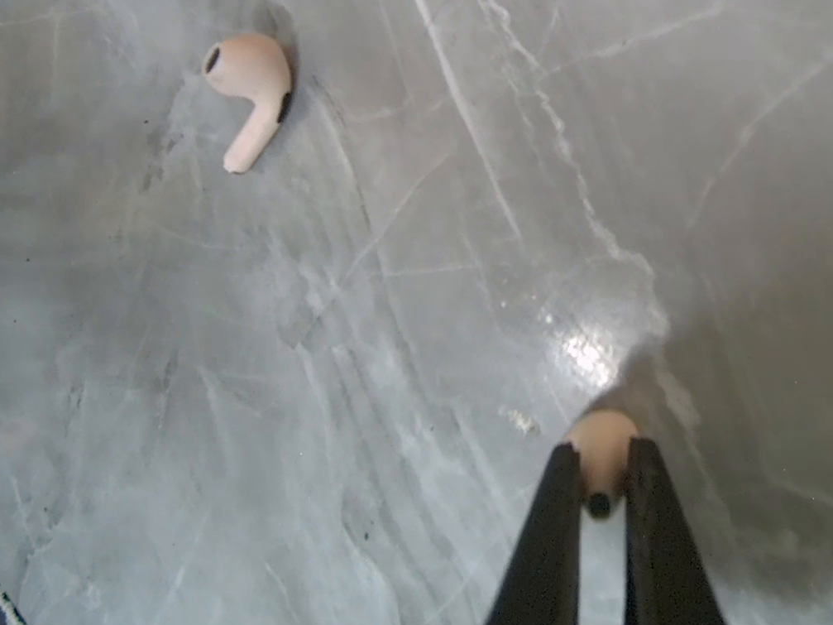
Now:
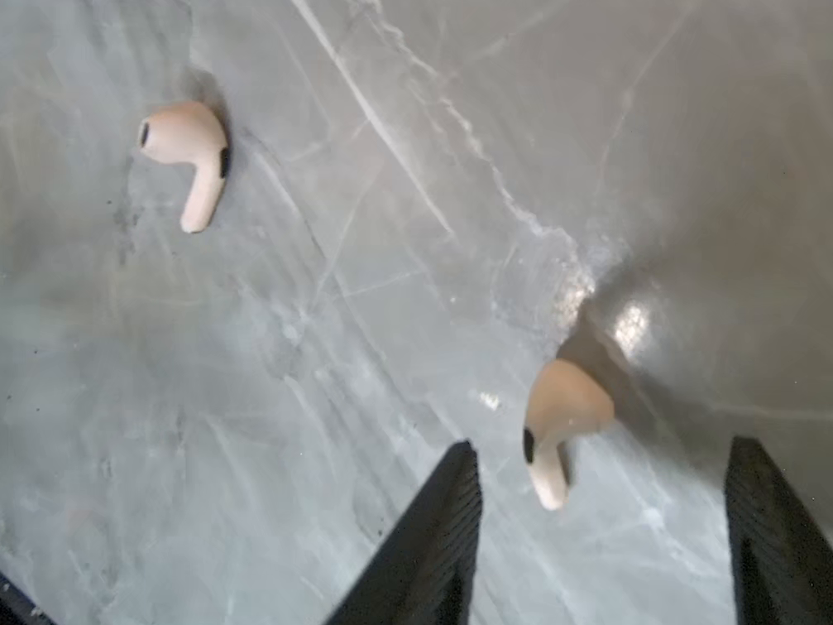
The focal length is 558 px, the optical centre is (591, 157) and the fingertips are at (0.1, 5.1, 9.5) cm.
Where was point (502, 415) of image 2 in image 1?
[532, 440]
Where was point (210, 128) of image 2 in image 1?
[278, 68]
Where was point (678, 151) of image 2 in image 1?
[790, 201]
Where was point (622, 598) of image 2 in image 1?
out of view
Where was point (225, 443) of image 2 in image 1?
[214, 401]
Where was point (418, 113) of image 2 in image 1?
[508, 101]
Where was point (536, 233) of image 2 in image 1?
[612, 254]
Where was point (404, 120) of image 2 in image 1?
[491, 105]
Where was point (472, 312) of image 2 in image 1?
[522, 322]
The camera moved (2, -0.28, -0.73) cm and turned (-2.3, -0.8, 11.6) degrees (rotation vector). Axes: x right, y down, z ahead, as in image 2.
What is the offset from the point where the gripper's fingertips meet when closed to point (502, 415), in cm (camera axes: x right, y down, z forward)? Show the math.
In image 1: (532, 440)
Lens distortion: small
Without the rotation = (532, 440) rotated by (2.3, 0.8, -11.6) degrees = (596, 417)
Shift in x = 596 - 502 = 94 px
Pixels from centre = 596 - 591 = 5 px
Depth = (focal length * move right - pixels from centre * move ahead) / shift = (558 * 2 - 5 * (-0.73)) / 94 = (1116 - (-3.65)) / 94 = 1119.65 / 94 = 11.9 cm
Right of the camera ~ -1.9 cm
Down from the camera ~ 5.1 cm
Offset = (right, down, depth) - fingertips = (-1.9, 5.1, 11.9) - (0.1, 5.1, 9.5) = (-2.0, 0.0, 2.4) cm
Would the fingertips close on that exact spot? no
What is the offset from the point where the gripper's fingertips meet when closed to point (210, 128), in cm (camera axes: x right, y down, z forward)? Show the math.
In image 1: (278, 68)
Lens distortion: small
Without the rotation = (278, 68) rotated by (2.3, 0.8, -11.6) degrees = (273, 110)
Shift in x = 273 - 210 = 63 px
Pixels from centre = 273 - 591 = -318 px
Depth = (focal length * move right - pixels from centre * move ahead) / shift = (558 * 2 - (-318) * (-0.73)) / 63 = (1116 - 232.14) / 63 = 883.86 / 63 = 14.0 cm
Right of the camera = (x - centre x) * depth / focal length = (210 - 591) * 14.0 / 558 = -9.6 cm
Down from the camera = (y - centre y) * depth / focal length = (128 - 157) * 14.0 / 558 = -0.7 cm
Offset = (right, down, depth) - fingertips = (-9.6, -0.7, 14.0) - (0.1, 5.1, 9.5) = (-9.7, -5.8, 4.5) cm
Would the fingertips close on that exact spot? no
